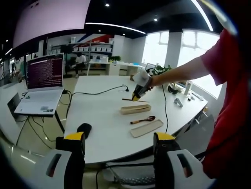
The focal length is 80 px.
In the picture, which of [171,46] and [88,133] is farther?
[171,46]

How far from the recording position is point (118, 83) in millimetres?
1038

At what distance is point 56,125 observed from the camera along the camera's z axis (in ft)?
3.691

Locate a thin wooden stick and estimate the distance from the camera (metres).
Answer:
[126,99], 0.712 metres

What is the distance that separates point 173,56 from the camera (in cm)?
241.9

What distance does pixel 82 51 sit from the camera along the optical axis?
446.9cm

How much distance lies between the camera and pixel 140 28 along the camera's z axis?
3.438 metres

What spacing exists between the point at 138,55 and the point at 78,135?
545.6cm

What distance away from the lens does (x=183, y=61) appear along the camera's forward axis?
215.2 centimetres

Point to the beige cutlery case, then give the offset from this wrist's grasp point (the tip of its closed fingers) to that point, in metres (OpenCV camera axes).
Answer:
(135, 109), offset (0.093, 0.048, 0.465)

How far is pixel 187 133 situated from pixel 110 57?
149.02 inches

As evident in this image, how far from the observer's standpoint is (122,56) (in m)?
5.501

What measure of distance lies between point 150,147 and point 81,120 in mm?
399

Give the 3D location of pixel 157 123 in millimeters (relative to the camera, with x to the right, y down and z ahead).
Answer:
(221, 179, 483)

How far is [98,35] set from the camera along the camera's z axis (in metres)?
4.346

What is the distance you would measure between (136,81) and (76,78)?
3.795 meters

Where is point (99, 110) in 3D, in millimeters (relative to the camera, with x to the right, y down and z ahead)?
(-153, 98, 532)

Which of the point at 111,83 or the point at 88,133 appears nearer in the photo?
the point at 88,133

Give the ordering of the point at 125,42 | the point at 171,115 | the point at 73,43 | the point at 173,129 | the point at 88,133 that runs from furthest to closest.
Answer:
1. the point at 125,42
2. the point at 73,43
3. the point at 171,115
4. the point at 173,129
5. the point at 88,133
